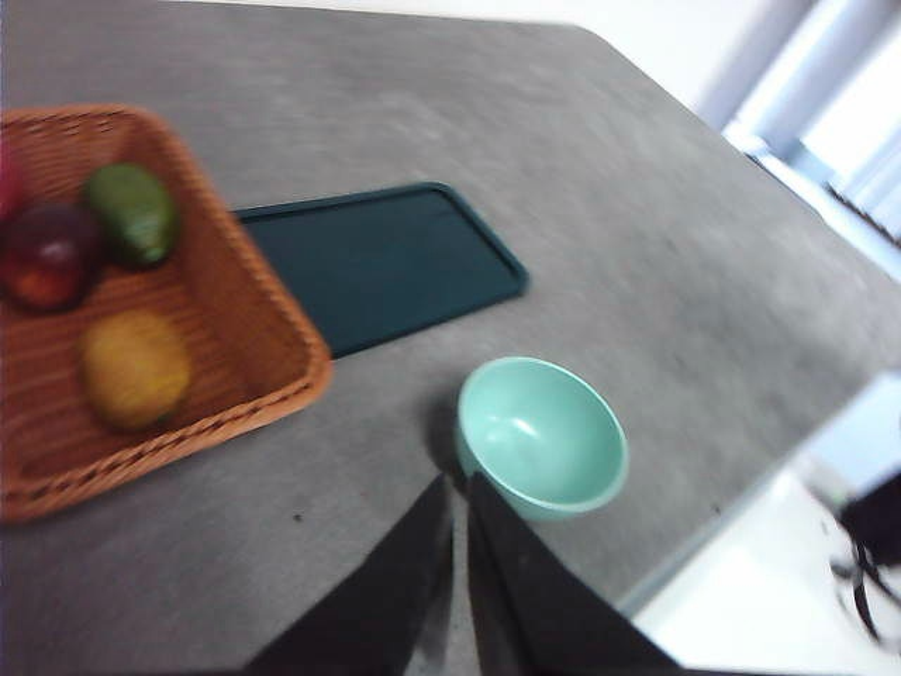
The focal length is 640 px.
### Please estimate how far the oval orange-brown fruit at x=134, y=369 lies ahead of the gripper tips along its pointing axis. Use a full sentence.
The gripper's remaining advance to be level with the oval orange-brown fruit at x=134, y=369 is 22.0 centimeters.

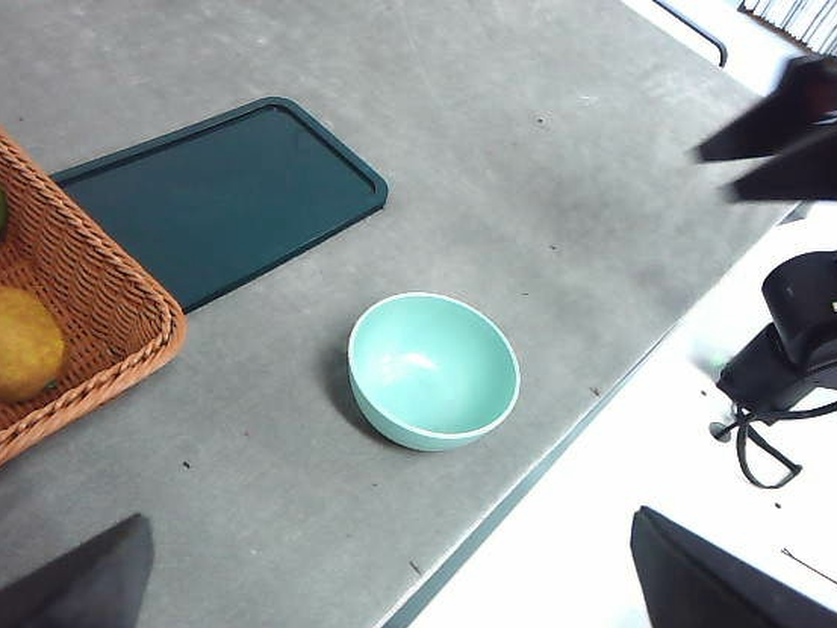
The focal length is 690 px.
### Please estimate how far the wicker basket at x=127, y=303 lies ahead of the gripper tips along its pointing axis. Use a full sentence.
The gripper's remaining advance to be level with the wicker basket at x=127, y=303 is 31.5 centimeters.

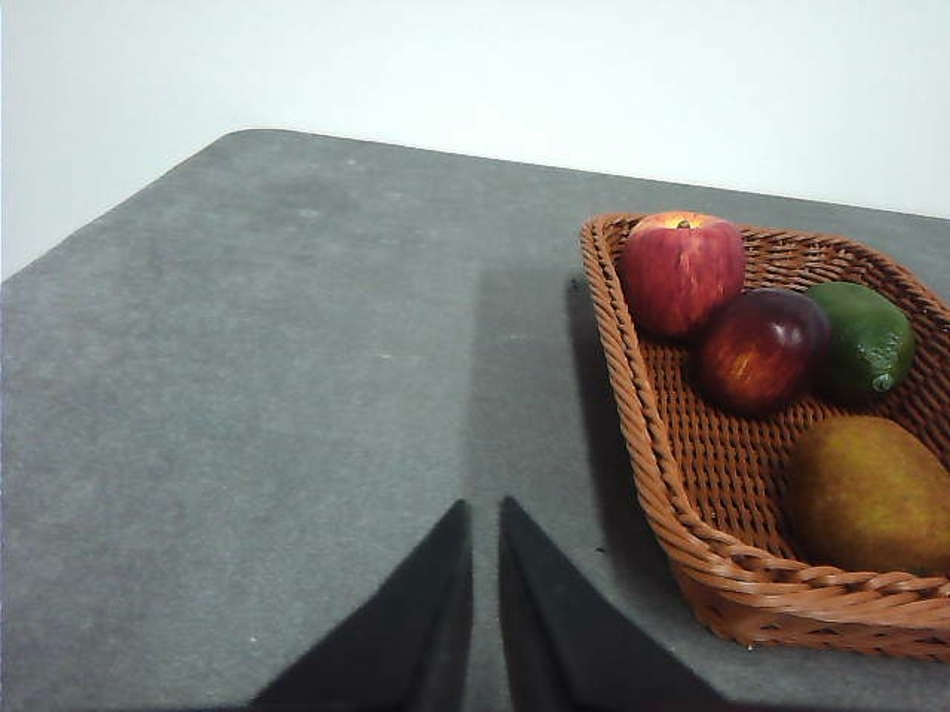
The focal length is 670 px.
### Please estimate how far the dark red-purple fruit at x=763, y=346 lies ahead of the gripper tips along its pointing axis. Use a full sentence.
The gripper's remaining advance to be level with the dark red-purple fruit at x=763, y=346 is 19.6 centimeters.

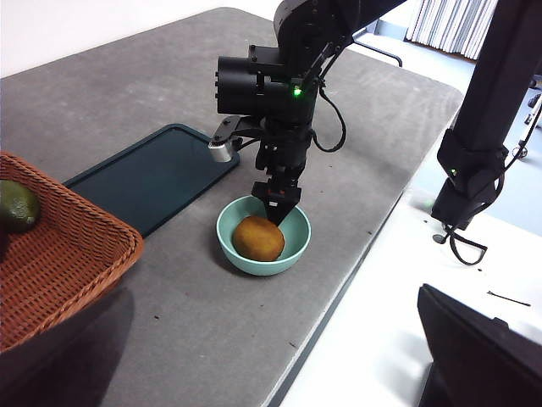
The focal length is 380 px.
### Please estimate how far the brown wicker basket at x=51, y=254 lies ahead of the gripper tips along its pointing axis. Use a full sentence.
The gripper's remaining advance to be level with the brown wicker basket at x=51, y=254 is 31.7 centimeters.

